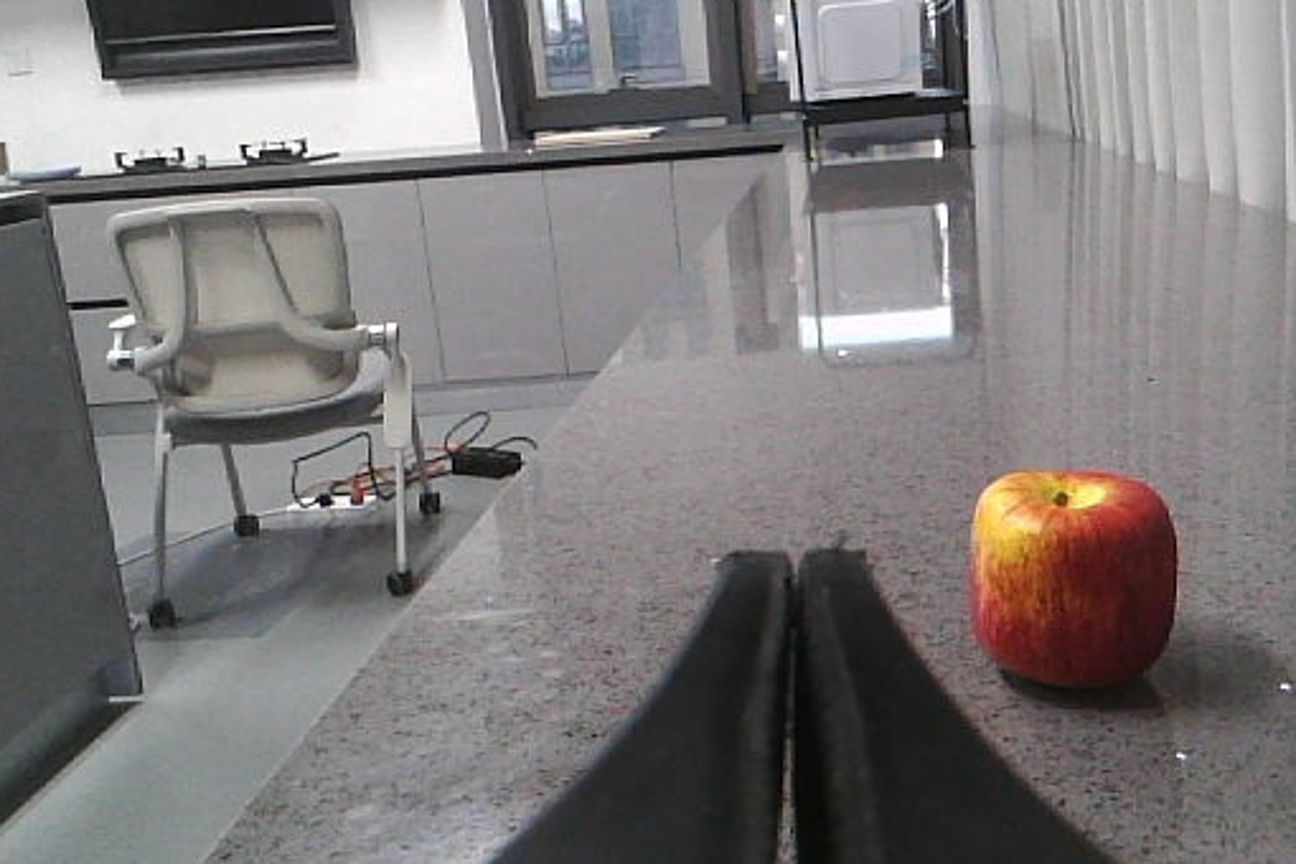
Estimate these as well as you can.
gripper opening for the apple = 6.3 centimetres
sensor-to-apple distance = 38.5 centimetres
